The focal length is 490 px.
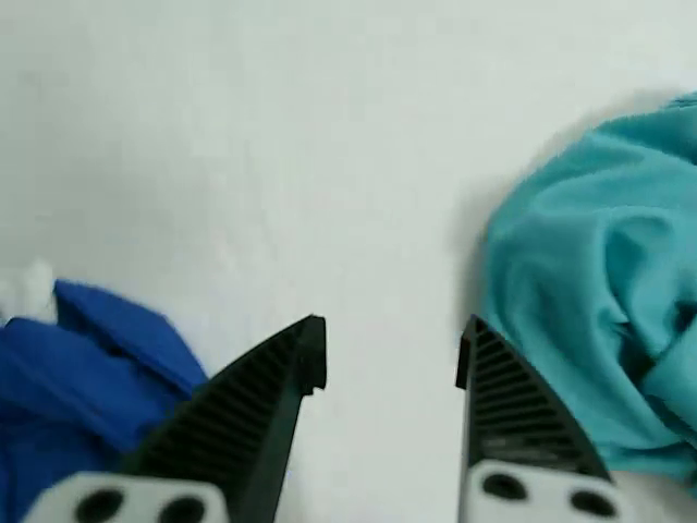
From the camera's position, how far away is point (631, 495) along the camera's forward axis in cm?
26.9

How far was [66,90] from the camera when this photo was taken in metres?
0.30

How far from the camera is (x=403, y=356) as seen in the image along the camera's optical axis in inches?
11.05

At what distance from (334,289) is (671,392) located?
0.586 ft

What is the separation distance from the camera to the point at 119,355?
0.26 m

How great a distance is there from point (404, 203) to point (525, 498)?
215 millimetres

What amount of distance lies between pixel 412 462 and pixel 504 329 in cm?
9.3

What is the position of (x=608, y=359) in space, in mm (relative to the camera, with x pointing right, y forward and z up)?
(130, 248, -50)

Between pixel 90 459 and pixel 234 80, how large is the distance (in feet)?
0.71

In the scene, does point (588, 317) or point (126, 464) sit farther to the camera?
point (588, 317)

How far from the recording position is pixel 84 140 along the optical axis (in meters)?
0.30

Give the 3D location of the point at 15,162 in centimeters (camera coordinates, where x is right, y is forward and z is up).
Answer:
(-20.4, 30.2, 5.9)

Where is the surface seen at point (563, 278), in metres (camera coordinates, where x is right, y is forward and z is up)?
(0.109, 0.249, -0.010)

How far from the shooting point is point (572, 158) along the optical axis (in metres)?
0.26

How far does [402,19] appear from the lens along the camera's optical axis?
27.3cm

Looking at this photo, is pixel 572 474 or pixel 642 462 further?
pixel 642 462

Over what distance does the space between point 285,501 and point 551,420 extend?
0.800ft

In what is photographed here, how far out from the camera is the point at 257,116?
0.931 feet

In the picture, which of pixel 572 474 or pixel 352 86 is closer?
pixel 572 474

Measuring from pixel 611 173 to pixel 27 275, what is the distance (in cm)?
34.0

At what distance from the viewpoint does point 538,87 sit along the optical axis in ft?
0.87
